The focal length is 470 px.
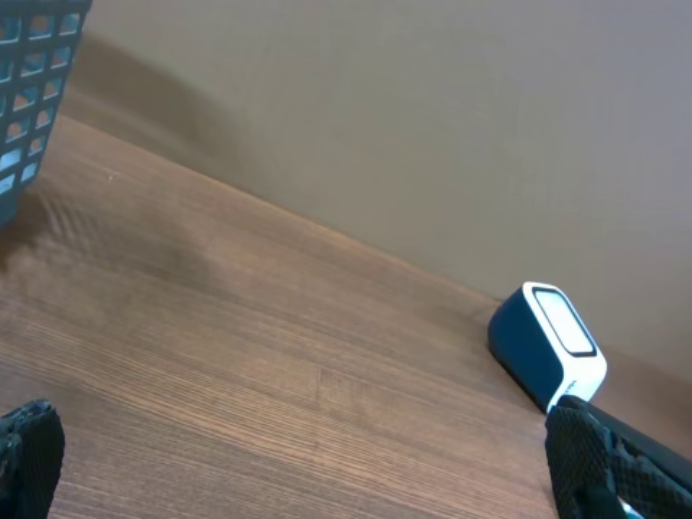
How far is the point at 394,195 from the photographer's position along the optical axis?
623mm

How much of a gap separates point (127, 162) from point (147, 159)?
31 mm

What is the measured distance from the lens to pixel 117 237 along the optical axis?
1.325 ft

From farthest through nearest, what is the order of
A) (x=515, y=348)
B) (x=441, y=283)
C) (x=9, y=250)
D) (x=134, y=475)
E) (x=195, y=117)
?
(x=441, y=283)
(x=195, y=117)
(x=515, y=348)
(x=9, y=250)
(x=134, y=475)

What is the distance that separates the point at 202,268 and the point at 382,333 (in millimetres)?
190

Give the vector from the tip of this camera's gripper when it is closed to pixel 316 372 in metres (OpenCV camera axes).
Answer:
(-0.016, 0.058, 0.287)

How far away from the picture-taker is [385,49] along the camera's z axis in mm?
539

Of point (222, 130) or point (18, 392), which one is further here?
point (222, 130)

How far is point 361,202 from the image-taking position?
62.8 centimetres

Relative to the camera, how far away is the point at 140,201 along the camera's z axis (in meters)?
0.471

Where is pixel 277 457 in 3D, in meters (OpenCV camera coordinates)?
(-0.044, 0.126, 0.295)

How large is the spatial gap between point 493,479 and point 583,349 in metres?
0.201

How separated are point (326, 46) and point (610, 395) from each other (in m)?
0.545

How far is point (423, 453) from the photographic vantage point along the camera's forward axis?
364 millimetres

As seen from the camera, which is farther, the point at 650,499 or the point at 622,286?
the point at 622,286

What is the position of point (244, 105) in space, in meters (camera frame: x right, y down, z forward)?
(-0.125, -0.188, 0.564)

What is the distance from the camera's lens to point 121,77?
1.776 feet

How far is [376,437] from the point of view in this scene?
0.354 metres

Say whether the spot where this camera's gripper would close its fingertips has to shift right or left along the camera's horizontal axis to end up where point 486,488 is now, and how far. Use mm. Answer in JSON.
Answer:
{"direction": "right", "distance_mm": 115}

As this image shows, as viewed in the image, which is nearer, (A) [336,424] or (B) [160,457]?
(B) [160,457]

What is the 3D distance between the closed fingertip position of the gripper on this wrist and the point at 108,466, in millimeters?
200

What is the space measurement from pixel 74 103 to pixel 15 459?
600mm

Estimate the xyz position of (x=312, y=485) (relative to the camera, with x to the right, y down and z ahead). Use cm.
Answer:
(-2.2, 14.1, 29.1)

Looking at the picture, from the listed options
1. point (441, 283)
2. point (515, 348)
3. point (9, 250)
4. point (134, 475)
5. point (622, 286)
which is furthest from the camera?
point (622, 286)

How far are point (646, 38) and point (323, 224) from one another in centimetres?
42.2

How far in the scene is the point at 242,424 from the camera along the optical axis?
0.992 feet

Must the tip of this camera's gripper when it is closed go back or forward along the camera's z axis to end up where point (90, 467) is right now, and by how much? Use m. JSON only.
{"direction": "forward", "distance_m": 0.138}
